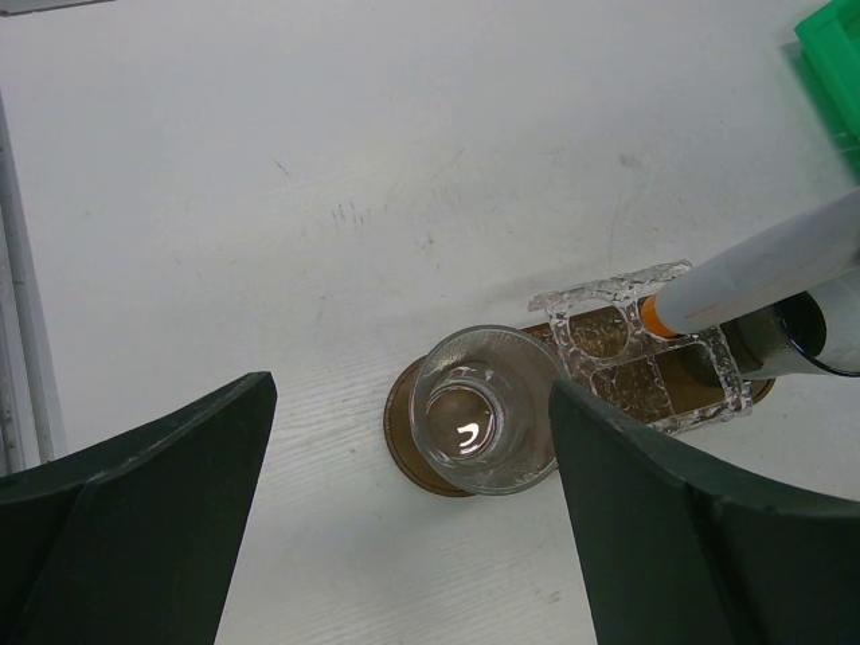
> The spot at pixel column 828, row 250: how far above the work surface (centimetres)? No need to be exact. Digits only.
22
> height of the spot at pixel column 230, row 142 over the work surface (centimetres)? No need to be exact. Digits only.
0
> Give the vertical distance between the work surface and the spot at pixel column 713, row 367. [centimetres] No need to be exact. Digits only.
10
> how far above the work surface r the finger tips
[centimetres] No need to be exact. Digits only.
24
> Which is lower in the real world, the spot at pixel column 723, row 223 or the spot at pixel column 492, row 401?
spot at pixel column 723, row 223
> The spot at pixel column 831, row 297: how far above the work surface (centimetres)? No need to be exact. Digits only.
10
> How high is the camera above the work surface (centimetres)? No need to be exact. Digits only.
39
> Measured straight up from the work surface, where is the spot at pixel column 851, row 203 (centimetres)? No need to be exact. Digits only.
24
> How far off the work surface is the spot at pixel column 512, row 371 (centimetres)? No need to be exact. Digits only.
10
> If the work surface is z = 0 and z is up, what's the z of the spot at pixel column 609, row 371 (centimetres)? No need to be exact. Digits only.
10
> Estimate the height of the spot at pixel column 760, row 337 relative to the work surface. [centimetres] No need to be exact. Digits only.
11
